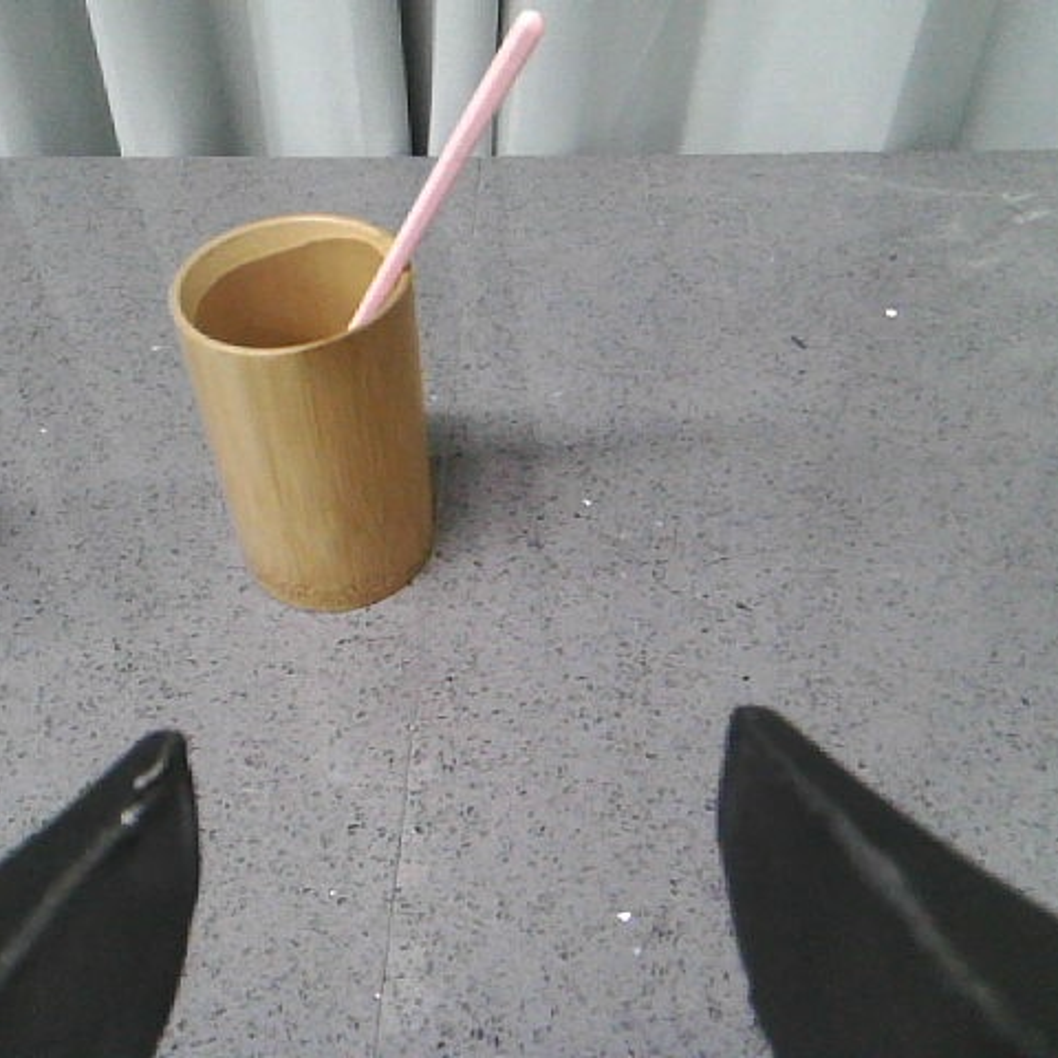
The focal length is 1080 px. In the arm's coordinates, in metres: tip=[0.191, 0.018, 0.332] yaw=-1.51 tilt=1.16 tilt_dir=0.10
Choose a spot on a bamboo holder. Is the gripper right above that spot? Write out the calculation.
Bamboo holder: pixel (307, 402)
Spot straight below the gripper: below the picture
Error right in the picture ≈ -0.059 m
Error up in the picture ≈ 0.208 m
Picture right, in the arm's axes = (cos(yaw), sin(yaw)) = (cos(-1.51), sin(-1.51)) = (0.061, -0.998)
Picture up, in the arm's axes = (-sin(yaw), cos(yaw)) = (0.998, 0.061)
Move = error right · picture right + error up · picture up = -0.059 · (0.061, -0.998) + 0.208 · (0.998, 0.061) = (0.204, 0.072) m
Target = tip + move = (0.191, 0.018) + (0.204, 0.072) = (0.395, 0.090) m
Distance to move = √(0.204² + 0.072²) = 0.216 m
Lined up (within 0.02 m)? 0.216 ≥ 0.02, so no
